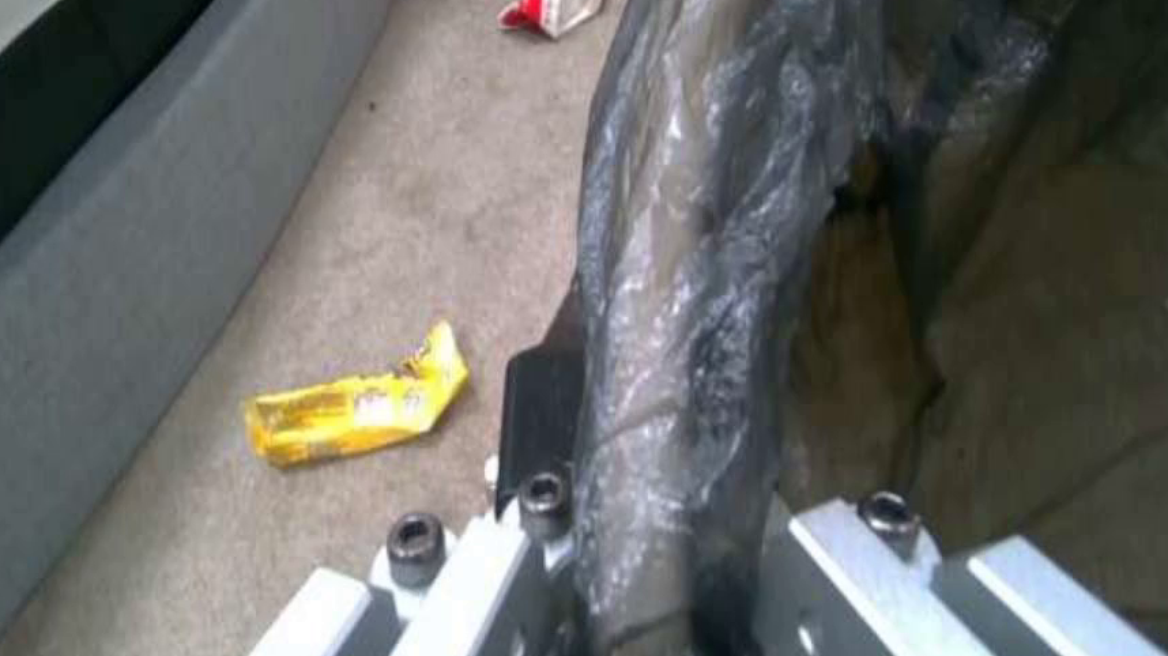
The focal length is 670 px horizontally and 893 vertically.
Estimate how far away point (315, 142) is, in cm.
80.2
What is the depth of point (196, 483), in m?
0.591
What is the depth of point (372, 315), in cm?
67.8
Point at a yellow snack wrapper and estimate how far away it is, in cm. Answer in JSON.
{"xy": [355, 406], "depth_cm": 57.8}
